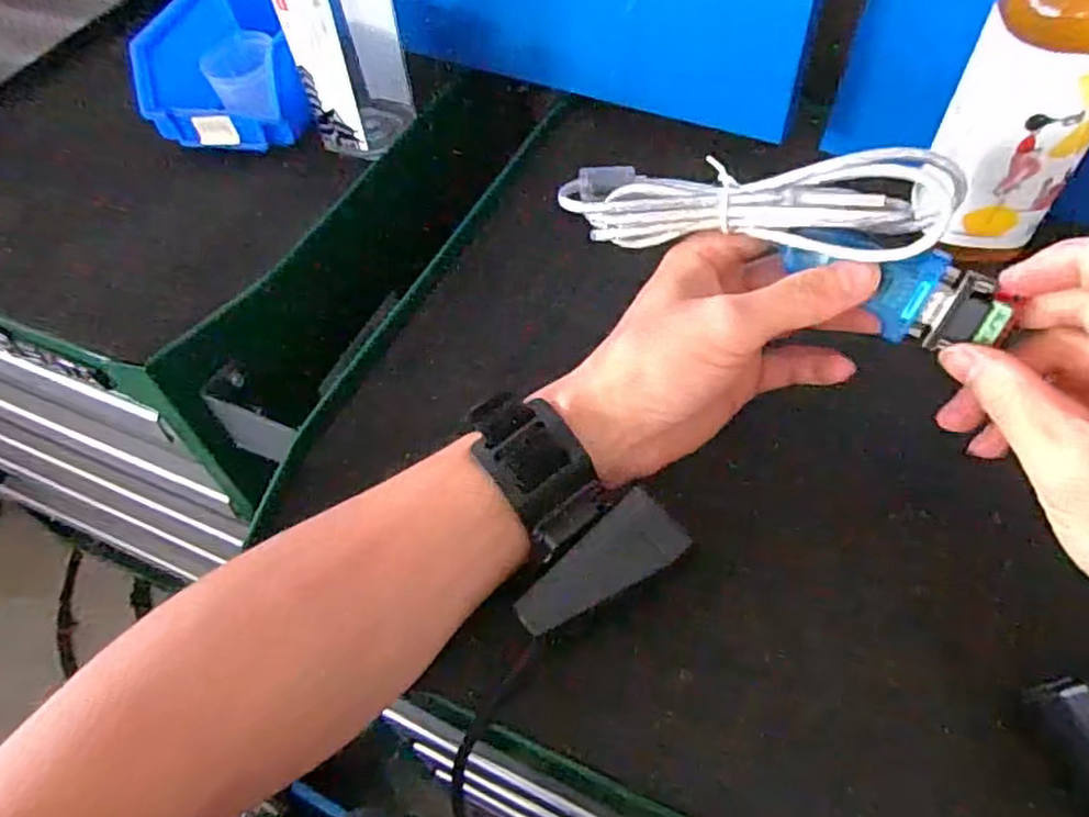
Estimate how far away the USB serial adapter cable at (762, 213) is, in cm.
29.1
